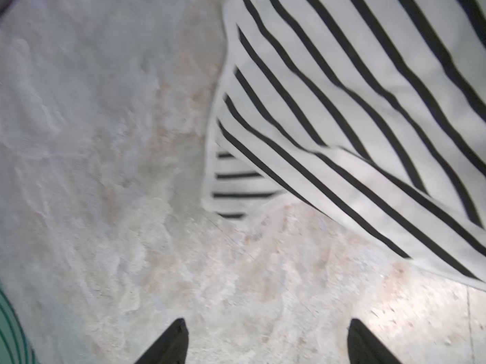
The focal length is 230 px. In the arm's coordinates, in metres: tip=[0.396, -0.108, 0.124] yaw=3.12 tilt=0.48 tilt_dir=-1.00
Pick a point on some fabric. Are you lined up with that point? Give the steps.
Fabric: at (398, 104)
Where the gripper would land: (303, 246)
Offset right in the picture ≈ 0.070 m
Offset up in the picture ≈ 0.107 m
Picture right, in the arm's axes = (cos(yaw), sin(yaw)) = (cos(3.12), sin(3.12)) = (-1.000, 0.022)
Picture up, in the arm's axes = (-sin(yaw), cos(yaw)) = (-0.022, -1.000)
Move = offset right × picture right + offset up × picture up = 0.070 × (-1.000, 0.022) + 0.107 × (-0.022, -1.000) = (-0.072, -0.105) m
Target = tip + move = (0.396, -0.108) + (-0.072, -0.105) = (0.324, -0.213) m
Length of the move = √((-0.072)² + (-0.105)²) = 0.127 m
Lined up (within 0.02 m)? 0.127 ≥ 0.02, so no
